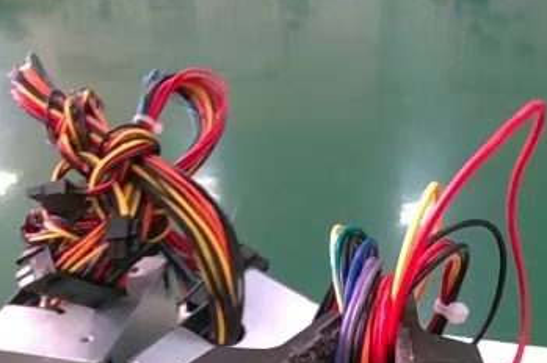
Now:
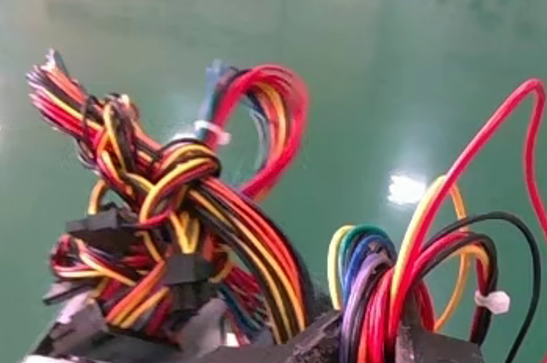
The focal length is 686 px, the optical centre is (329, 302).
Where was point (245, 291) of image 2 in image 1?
[184, 252]
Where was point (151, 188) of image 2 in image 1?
[98, 162]
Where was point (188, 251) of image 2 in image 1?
[126, 212]
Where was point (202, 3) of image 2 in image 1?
[206, 44]
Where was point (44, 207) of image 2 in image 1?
hidden
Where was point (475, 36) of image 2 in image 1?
[471, 58]
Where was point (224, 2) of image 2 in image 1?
[227, 41]
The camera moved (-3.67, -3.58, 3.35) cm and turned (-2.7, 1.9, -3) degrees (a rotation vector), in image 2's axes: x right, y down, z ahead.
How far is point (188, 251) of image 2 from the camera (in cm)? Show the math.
Same point in image 1: (126, 212)
Lens distortion: small
Without the rotation = (126, 212) rotated by (2.7, -1.9, 3) degrees = (105, 166)
Disparity in y = 166 − 251 = -85 px
Pixels from centre = 166 − 302 = -136 px
Depth = (focal length × move down − pixels from centre × move ahead) ÷ disparity = (686 × (-3.58) − (-136) × 3.35) ÷ (-85) = (-2455.88 − (-455.6)) ÷ (-85) = -2000.28 ÷ (-85) = 23.5 cm
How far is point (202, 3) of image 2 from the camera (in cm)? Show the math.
Same point in image 1: (206, 44)
Lens distortion: small
Without the rotation = (206, 44) rotated by (2.7, -1.9, 3) degrees = (195, -2)
Disparity in x = 195 − 202 = -7 px, too small to triangulate
Depth by eye ≈ 267.1 cm
